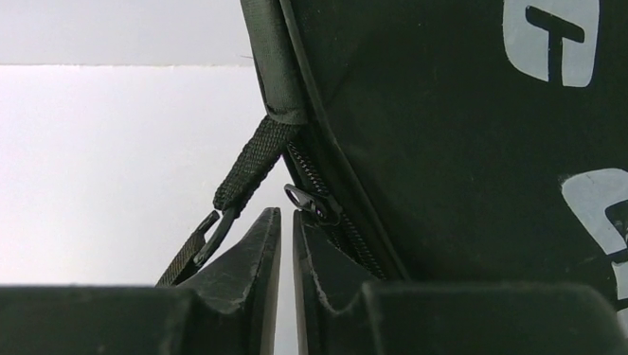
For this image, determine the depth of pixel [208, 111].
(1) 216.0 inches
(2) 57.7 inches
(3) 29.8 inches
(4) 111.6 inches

3

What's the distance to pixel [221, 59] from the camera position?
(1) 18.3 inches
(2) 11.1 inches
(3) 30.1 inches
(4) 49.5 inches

3

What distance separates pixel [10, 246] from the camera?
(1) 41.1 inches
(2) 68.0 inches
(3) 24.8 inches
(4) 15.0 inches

3

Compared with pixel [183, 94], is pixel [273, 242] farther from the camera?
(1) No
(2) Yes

1

